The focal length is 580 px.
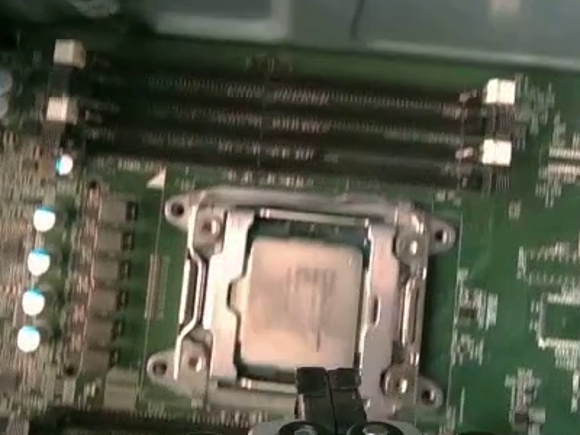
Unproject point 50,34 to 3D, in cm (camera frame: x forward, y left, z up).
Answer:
(20.9, 8.9, 6.8)

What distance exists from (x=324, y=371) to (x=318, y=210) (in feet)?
0.212

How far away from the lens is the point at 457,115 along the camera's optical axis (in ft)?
0.663

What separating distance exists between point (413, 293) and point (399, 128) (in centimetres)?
5.8

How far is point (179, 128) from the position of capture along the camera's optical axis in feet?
0.678

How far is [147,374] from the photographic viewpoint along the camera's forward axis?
0.206 meters

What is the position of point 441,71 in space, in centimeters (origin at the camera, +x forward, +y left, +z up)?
(20.4, -5.5, 5.3)

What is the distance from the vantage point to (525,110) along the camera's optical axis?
0.206 meters

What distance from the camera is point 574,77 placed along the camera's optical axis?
206mm

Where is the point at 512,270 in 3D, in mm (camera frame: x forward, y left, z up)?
(205, -79, -19)

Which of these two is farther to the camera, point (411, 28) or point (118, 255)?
point (118, 255)

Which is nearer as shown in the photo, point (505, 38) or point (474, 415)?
point (505, 38)

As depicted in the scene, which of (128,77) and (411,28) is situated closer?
(411,28)

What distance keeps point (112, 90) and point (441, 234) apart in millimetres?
129

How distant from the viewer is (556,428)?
0.669 ft

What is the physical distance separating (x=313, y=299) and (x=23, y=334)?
0.326 ft

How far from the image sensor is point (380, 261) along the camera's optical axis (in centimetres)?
19.8

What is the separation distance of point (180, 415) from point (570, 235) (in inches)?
5.95

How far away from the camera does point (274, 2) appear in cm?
17.7

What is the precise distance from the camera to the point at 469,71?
20.4cm

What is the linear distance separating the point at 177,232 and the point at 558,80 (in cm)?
14.9
